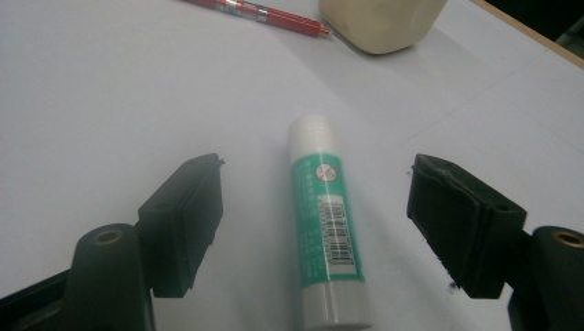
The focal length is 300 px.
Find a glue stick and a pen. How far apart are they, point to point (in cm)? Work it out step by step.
Glue stick: pixel (335, 306), depth ≈ 10.3 cm
Pen: pixel (274, 21), depth ≈ 23.8 cm
Difference in the image plane ≈ 16.6 cm
Depth difference = 23.8 - 10.3 = 13.5 cm
Total distance = √(difference in the image plane² + depth difference²) = √(16.6² + 13.5²) = 21.4 cm
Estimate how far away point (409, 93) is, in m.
0.226
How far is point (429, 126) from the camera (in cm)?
20.7
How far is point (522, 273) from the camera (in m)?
0.065
